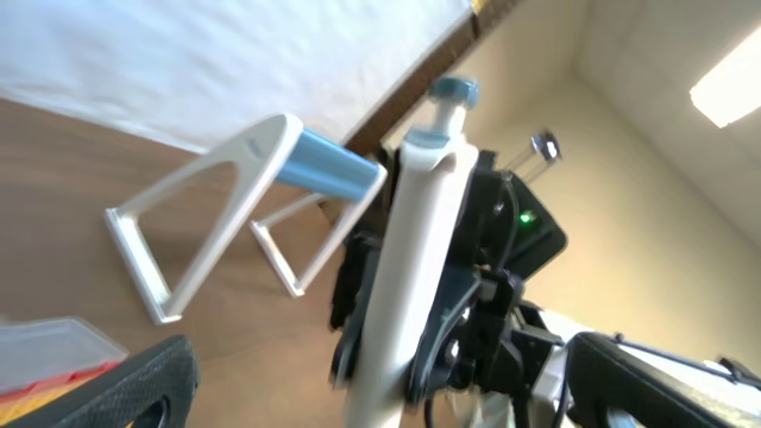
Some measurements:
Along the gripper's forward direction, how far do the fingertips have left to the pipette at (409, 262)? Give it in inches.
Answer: 1.6 in
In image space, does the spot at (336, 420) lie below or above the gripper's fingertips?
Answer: Below
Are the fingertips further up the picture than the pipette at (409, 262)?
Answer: No
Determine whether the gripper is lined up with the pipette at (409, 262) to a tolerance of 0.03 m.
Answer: Yes
